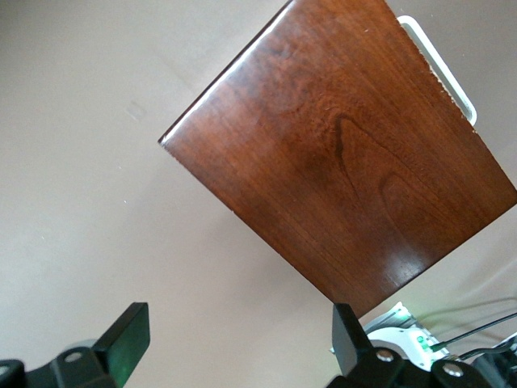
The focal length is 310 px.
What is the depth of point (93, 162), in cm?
54.8
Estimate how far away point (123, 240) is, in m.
0.601
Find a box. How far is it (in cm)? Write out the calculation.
Pixel: (347, 153)
Opposite edges: (268, 243), (431, 71)
Size in the image = √((431 - 268)² + (243 - 71)²) = 237 px
Real size ≈ 25.2 cm
Depth = focal length · real size / size in the image = 310 · 25.2 / 237 = 33.0 cm
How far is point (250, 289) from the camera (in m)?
0.646
